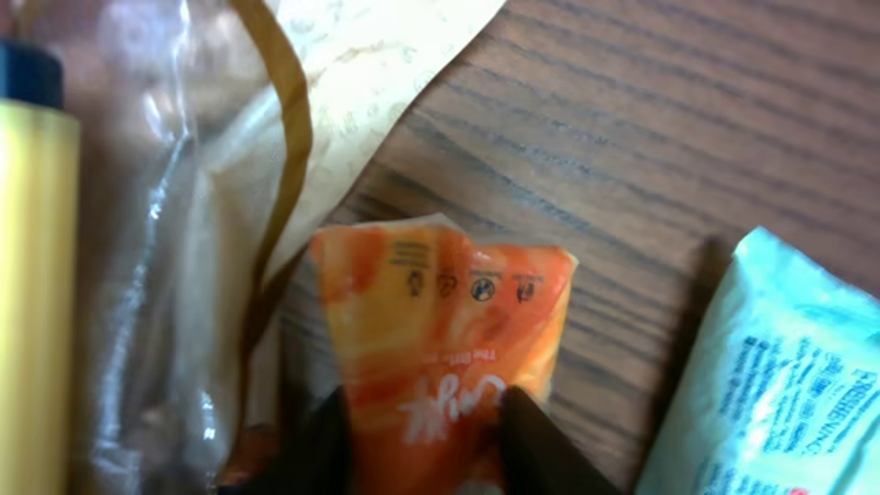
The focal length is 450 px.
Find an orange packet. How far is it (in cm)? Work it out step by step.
Pixel: (444, 304)
Opposite edges: (337, 359), (556, 354)
Apparent size = √((556 - 337)² + (359 - 354)²) = 219 px
True size ≈ 4.5 cm
Depth = focal length · true size / apparent size = 450 · 4.5 / 219 = 9.2 cm
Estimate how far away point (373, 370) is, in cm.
8.2
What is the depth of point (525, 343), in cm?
9.0
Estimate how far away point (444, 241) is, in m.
0.086
